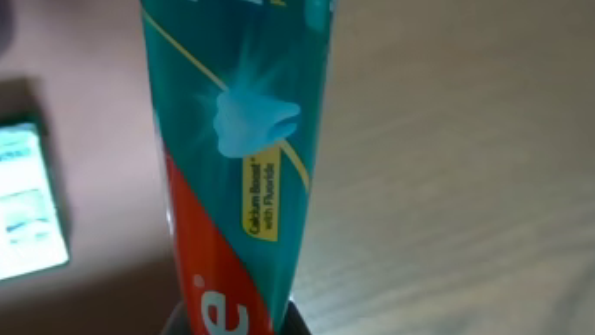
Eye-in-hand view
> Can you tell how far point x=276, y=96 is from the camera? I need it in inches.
2.4
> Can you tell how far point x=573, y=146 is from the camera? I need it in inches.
11.4
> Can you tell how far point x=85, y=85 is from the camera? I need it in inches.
8.3
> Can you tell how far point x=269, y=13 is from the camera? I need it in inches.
2.3
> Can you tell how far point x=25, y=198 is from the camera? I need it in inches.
7.2
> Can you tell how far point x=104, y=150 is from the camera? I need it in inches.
8.5
